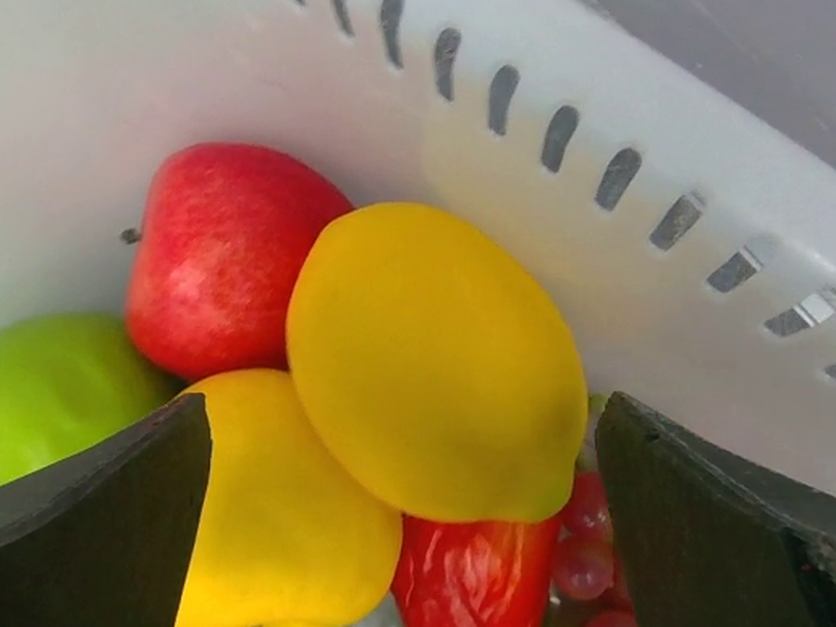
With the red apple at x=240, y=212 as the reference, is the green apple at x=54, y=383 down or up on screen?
down
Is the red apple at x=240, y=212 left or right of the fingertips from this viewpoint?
left
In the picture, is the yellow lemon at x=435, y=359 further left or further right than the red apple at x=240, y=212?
right
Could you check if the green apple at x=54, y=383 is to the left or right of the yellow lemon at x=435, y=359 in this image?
left
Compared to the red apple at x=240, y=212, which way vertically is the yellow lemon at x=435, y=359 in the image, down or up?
down
